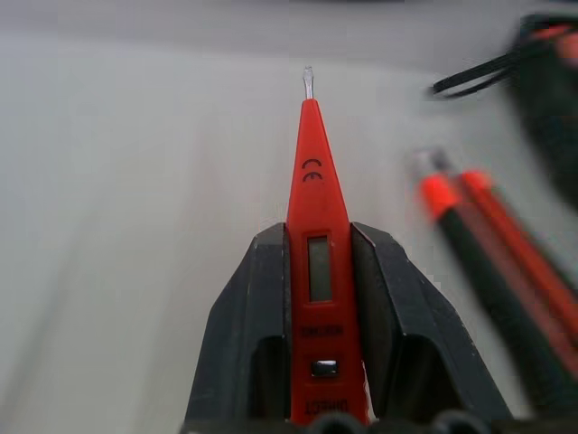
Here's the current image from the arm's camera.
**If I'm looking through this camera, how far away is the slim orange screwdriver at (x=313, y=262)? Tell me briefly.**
Depth: 8.4 centimetres.

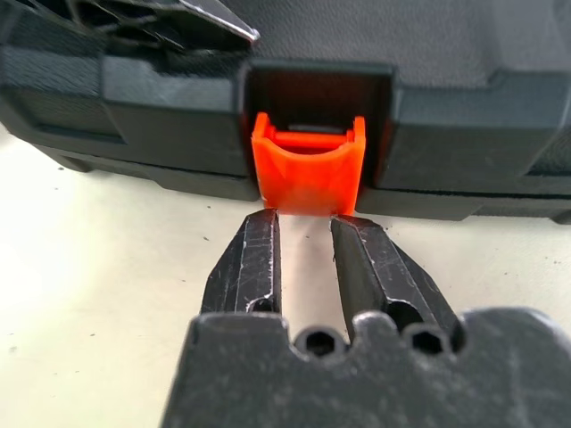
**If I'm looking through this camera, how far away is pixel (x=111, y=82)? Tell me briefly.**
Depth: 8.6 centimetres.

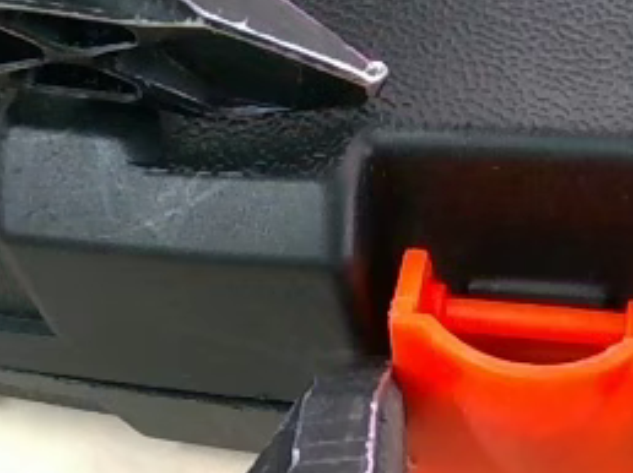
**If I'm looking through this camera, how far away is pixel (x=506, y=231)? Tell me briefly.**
Depth: 10.2 centimetres.

